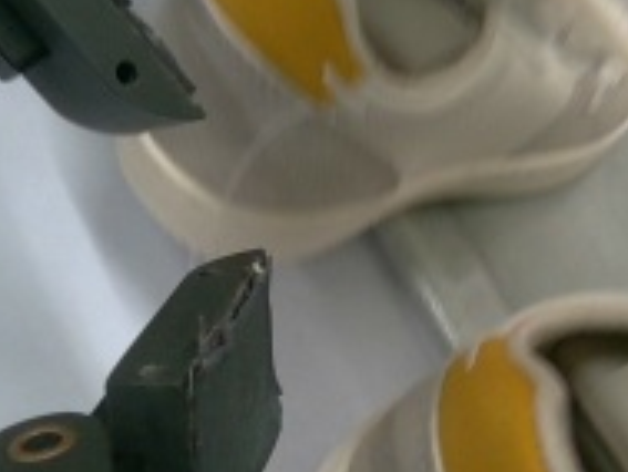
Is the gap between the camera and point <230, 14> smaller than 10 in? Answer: yes
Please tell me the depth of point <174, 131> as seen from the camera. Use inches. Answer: 5.8 in
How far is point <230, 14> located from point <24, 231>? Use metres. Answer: 0.089 m
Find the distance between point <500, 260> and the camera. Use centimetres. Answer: 19.8 cm
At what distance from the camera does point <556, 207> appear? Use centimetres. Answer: 21.0 cm
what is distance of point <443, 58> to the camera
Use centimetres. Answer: 14.2 cm
